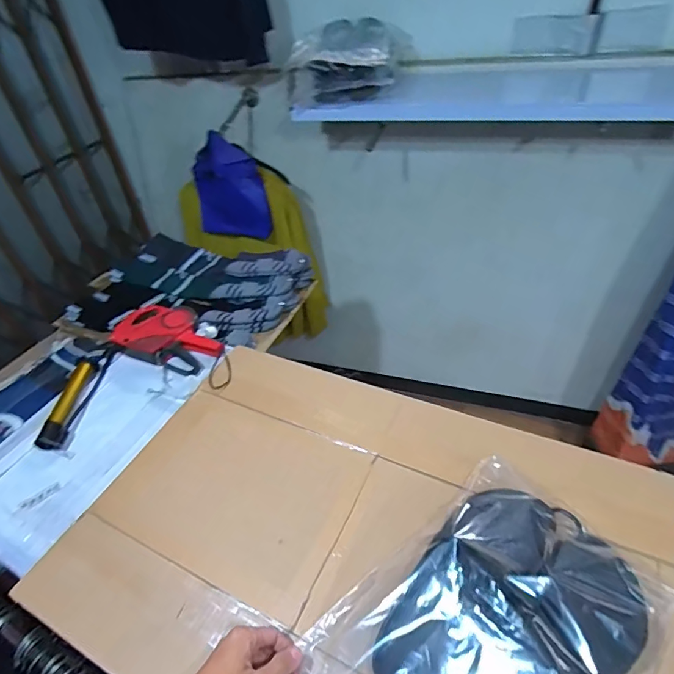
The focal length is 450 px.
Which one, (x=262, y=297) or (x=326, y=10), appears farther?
(x=326, y=10)

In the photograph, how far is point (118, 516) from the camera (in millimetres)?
664

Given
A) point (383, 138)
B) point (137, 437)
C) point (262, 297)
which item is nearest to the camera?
point (137, 437)

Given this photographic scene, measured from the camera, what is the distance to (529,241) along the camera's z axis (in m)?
1.657

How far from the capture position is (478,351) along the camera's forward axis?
1863 millimetres

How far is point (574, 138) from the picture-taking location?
56.58 inches

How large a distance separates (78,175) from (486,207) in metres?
1.710

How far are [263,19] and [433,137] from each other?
25.07 inches

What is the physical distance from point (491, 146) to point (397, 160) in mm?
321

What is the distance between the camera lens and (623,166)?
1411 mm

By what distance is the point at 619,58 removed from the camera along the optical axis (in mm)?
1295

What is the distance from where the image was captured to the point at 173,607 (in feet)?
1.831

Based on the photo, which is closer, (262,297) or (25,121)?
(262,297)

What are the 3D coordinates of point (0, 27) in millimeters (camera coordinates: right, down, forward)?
(-1224, -1126, 1653)

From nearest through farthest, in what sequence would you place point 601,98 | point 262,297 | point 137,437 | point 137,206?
point 137,437, point 262,297, point 601,98, point 137,206

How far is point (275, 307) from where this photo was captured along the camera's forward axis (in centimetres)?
114.1

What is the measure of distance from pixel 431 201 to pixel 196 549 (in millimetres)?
1450

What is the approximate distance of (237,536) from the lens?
621 mm

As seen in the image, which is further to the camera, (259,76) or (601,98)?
(259,76)

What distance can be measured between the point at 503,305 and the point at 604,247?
0.397m

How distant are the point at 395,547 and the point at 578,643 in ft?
0.710

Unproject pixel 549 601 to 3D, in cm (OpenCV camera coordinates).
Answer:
(21.1, 26.2, 45.1)

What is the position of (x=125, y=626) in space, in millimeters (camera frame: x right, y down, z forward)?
(-257, 351, 551)
